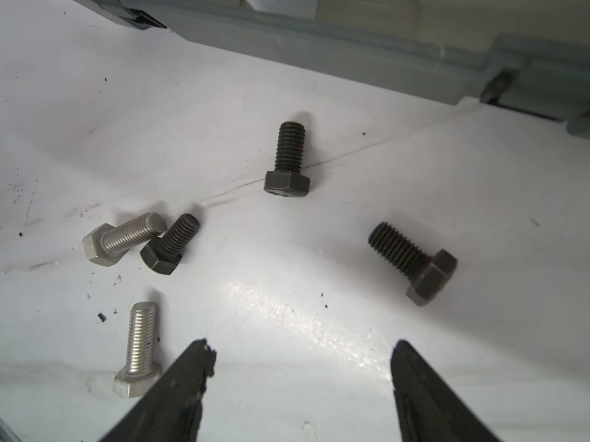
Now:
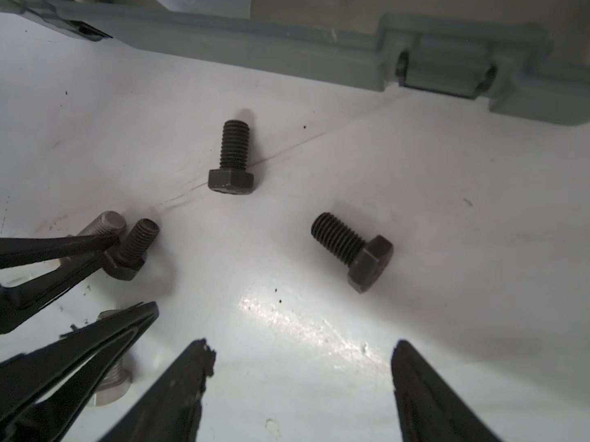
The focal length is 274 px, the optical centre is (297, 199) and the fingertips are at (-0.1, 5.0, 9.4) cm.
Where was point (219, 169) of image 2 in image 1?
[276, 171]
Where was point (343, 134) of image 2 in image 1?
[406, 143]
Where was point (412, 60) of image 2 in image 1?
[518, 82]
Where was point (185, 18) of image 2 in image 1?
[267, 18]
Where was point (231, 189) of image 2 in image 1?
[287, 192]
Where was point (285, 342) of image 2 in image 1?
[328, 347]
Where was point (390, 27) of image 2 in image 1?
[504, 48]
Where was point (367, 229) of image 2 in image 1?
[426, 241]
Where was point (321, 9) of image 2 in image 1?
[389, 14]
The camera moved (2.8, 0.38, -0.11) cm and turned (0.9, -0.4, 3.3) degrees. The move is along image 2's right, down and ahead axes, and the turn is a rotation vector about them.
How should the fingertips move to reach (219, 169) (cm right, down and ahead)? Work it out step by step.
Same point in image 1: (276, 171)
Lens distortion: small
Without the rotation = (276, 171) rotated by (-0.9, 0.4, -3.3) degrees = (277, 177)
Disparity in x = 277 - 219 = 58 px
Pixels from centre = 277 - 297 = -20 px
Depth = (focal length * move right - pixels from centre * move ahead) / disparity = (274 * 2.8 - (-20) * (-0.11)) / 58 = (767.2 - 2.2) / 58 = 765 / 58 = 13.2 cm
Right of the camera ~ -3.7 cm
Down from the camera ~ -1.3 cm
Offset = (right, down, depth) - fingertips = (-3.7, -1.3, 13.2) - (-0.1, 5.0, 9.4) = (-3.6, -6.3, 3.8) cm
Between the fingers? no
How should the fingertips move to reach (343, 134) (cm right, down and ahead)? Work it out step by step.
Same point in image 1: (406, 143)
Lens distortion: small
Without the rotation = (406, 143) rotated by (-0.9, 0.4, -3.3) degrees = (405, 141)
Disparity in x = 405 - 343 = 62 px
Pixels from centre = 405 - 297 = 108 px
Depth = (focal length * move right - pixels from centre * move ahead) / disparity = (274 * 2.8 - 108 * (-0.11)) / 62 = (767.2 - (-11.88)) / 62 = 779.08 / 62 = 12.6 cm
Right of the camera ~ 2.1 cm
Down from the camera ~ -2.8 cm
Offset = (right, down, depth) - fingertips = (2.1, -2.8, 12.6) - (-0.1, 5.0, 9.4) = (2.2, -7.8, 3.2) cm
Between the fingers? no
